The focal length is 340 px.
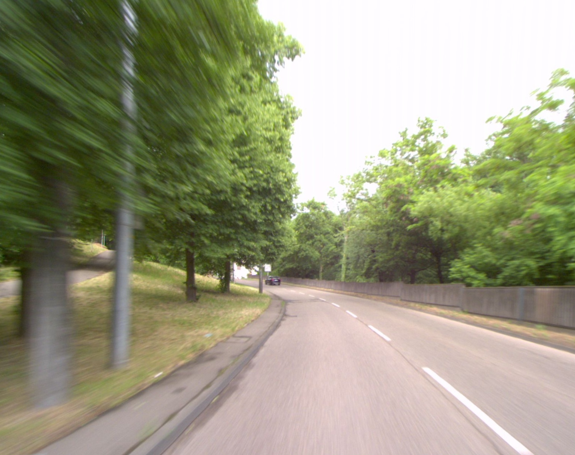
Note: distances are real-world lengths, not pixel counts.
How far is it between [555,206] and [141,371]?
12463mm

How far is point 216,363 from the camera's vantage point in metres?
6.78

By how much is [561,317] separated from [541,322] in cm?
73

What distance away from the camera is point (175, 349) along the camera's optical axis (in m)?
7.85

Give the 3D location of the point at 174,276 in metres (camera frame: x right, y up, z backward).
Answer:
(-10.69, -4.97, -35.17)

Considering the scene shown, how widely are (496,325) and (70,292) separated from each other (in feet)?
58.7

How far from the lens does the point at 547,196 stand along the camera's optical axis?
9.31 meters

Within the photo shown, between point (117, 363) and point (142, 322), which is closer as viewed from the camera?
point (117, 363)

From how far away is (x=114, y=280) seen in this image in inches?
222

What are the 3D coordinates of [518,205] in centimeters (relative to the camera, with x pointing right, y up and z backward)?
(977, 99, -1360)

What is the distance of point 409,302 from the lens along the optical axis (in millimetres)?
18980

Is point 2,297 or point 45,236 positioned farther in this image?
point 2,297

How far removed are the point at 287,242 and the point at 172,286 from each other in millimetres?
8941

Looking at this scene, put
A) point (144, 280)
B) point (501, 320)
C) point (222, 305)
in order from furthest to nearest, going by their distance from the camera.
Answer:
point (144, 280) > point (222, 305) > point (501, 320)

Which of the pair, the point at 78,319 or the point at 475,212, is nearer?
the point at 78,319

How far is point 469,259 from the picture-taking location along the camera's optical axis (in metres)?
14.8

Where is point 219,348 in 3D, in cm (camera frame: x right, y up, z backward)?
(-160, -295, -833)

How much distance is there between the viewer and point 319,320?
14216 millimetres

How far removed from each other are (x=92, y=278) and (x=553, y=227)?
2517 centimetres

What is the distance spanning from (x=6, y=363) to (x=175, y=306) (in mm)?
9969

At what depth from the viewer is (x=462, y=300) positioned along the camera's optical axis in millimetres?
12561

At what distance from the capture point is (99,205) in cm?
385

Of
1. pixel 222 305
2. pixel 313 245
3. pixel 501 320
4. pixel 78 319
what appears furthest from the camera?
pixel 313 245
